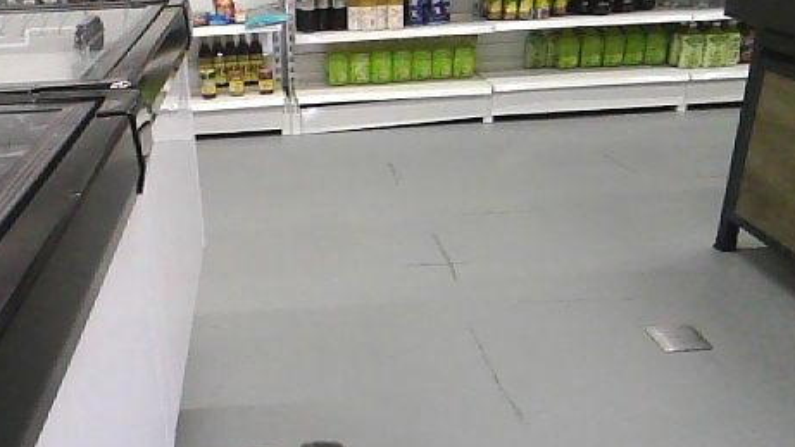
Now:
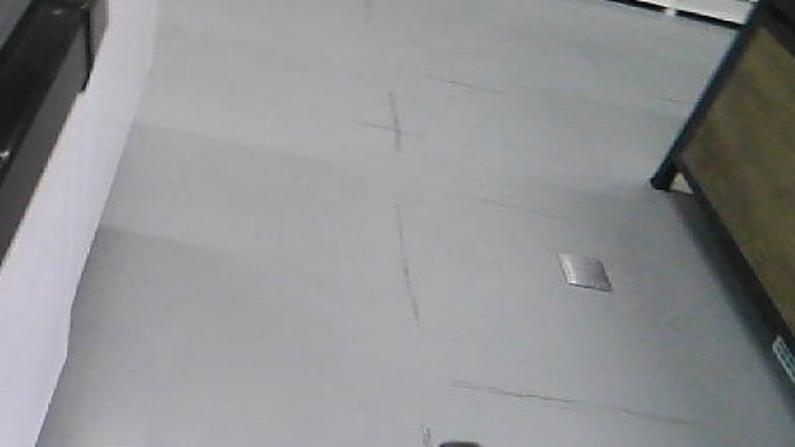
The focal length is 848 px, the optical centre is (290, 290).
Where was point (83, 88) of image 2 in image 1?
[140, 190]
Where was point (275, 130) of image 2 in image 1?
[334, 288]
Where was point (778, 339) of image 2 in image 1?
out of view
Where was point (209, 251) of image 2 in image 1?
[298, 401]
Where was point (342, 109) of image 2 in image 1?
[393, 257]
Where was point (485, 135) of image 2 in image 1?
[537, 246]
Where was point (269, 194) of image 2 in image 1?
[343, 340]
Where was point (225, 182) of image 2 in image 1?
[298, 340]
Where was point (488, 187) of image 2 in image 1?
[555, 287]
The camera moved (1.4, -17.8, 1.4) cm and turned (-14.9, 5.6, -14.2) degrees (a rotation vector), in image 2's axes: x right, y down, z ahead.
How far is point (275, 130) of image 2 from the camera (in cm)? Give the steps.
Match in image 1: (334, 288)
Lens distortion: small
With the camera's turn undone = (334, 288) rotated by (14.9, -5.6, 14.2) degrees = (279, 65)
Parallax in y = 65 - 130 = -65 px
Pixels from centre = 65 - 290 = -225 px
Depth = (focal length * move down - pixels from centre * move ahead) / parallax = (848 * (-17.8) - (-225) * 1.4) / (-65) = (-15094.4 - (-315)) / (-65) = -14779.4 / (-65) = 227.4 cm
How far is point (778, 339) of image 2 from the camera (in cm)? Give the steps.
Match in image 1: out of view, so can't triangulate
Estimated depth ~ 203.2 cm
